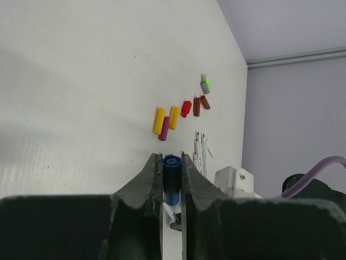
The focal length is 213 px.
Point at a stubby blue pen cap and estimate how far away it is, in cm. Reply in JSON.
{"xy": [171, 181], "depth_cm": 12.7}
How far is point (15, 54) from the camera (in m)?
0.171
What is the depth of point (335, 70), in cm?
74.1
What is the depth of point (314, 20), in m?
0.616
